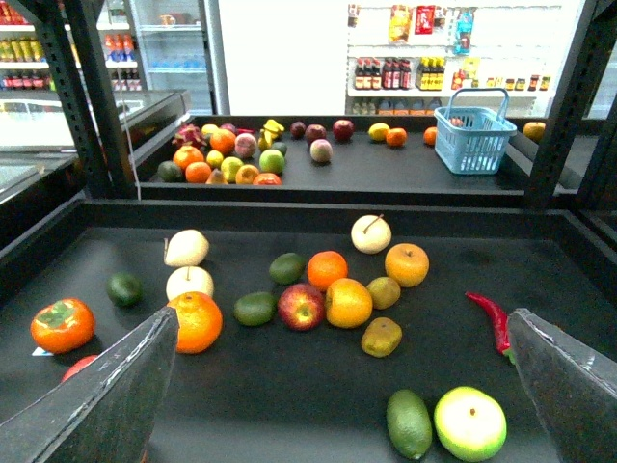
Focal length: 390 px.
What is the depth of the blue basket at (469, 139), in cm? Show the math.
Real size ≈ 27.0 cm
Opposite edges: (438, 131), (516, 131)
Size in the image = 516 − 438 = 78 px
Distance = focal length × real size / size in the image = 390 × 27.0 / 78 = 135.0 cm
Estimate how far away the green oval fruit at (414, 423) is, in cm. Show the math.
Real size ≈ 5.7 cm
Opposite edges: (387, 430), (430, 419)
Size in the image = √((430 − 387)² + (430 − 419)²) = 44 px
Distance = focal length × real size / size in the image = 390 × 5.7 / 44 = 50.5 cm
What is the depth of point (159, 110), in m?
1.64
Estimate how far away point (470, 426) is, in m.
0.47
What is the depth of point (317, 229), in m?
0.96
